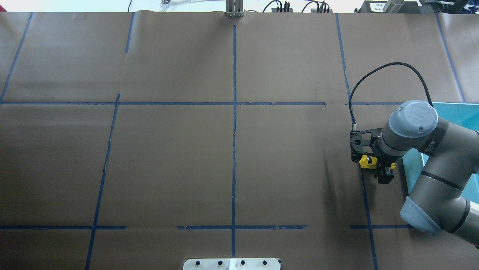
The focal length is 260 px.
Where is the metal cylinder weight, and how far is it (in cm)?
(390, 6), 108.0 cm
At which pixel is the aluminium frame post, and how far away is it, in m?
(234, 8), 0.991 m
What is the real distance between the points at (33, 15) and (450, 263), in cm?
165.1
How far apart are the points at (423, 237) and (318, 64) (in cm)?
63.7
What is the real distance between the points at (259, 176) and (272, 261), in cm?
23.8
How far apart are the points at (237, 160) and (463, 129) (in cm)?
55.3
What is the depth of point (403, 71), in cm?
94.7
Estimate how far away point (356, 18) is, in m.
1.029
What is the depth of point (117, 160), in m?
0.824
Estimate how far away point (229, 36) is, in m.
0.993
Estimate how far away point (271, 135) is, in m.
0.855
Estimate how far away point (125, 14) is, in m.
1.031
